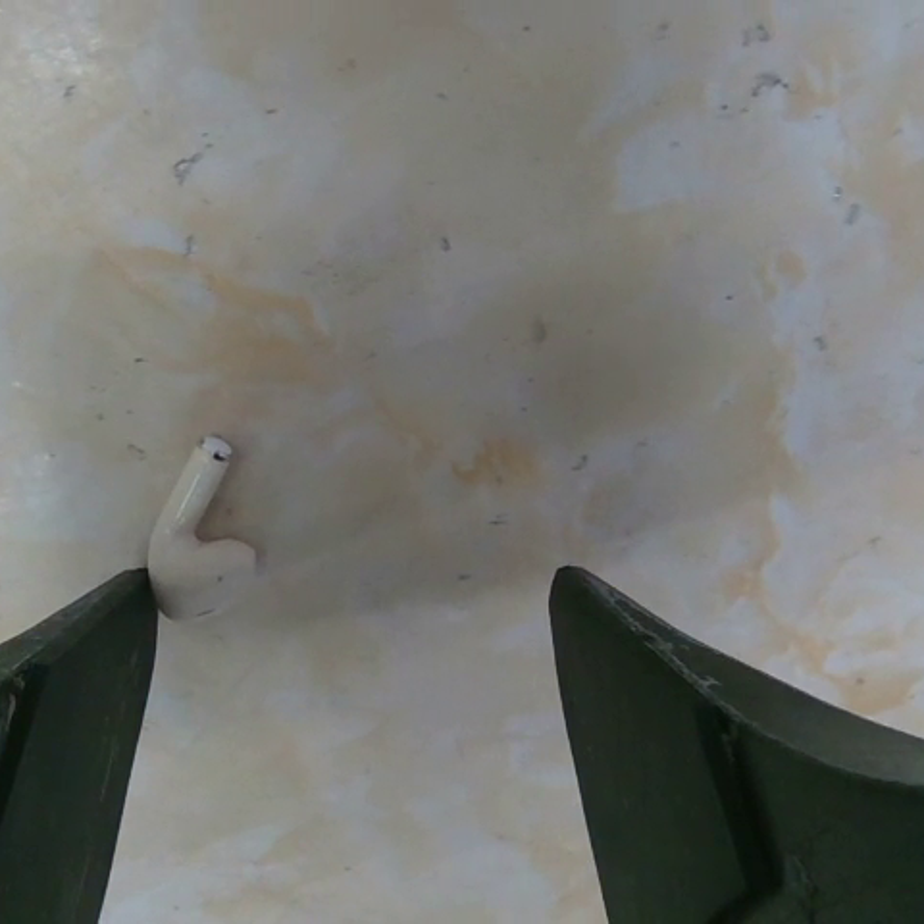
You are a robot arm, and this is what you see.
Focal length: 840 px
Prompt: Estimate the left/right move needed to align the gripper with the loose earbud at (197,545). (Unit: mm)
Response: 28 mm to the left

